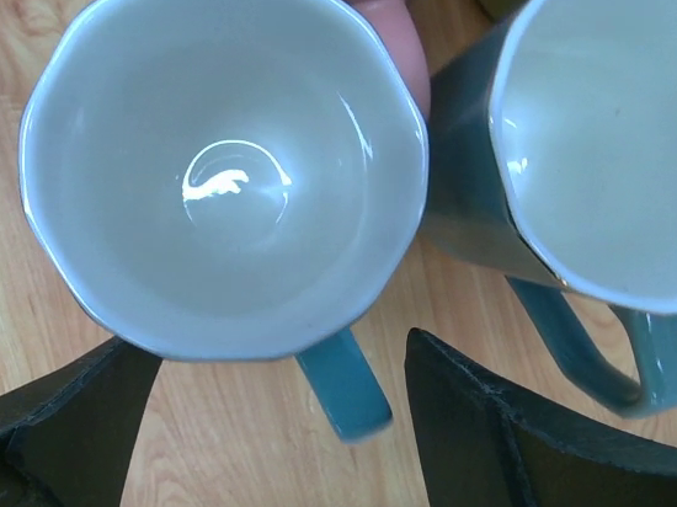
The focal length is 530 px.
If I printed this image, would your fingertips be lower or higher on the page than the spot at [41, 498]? higher
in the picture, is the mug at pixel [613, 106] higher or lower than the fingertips higher
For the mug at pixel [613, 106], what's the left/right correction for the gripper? right by 4.0 inches
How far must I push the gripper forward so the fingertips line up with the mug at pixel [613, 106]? 2.3 inches
